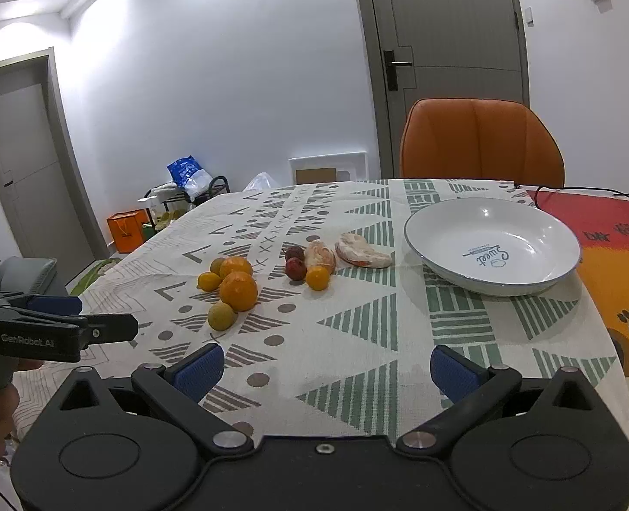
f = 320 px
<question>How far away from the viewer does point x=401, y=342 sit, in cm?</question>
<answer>25.8 cm</answer>
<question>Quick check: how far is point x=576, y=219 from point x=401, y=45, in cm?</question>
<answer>149.1 cm</answer>
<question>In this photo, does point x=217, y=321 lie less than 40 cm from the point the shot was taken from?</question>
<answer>yes</answer>
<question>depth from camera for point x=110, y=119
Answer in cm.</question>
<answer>207.2 cm</answer>
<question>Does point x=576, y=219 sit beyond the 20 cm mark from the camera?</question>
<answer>yes</answer>
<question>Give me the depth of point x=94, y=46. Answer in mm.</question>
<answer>1759 mm</answer>
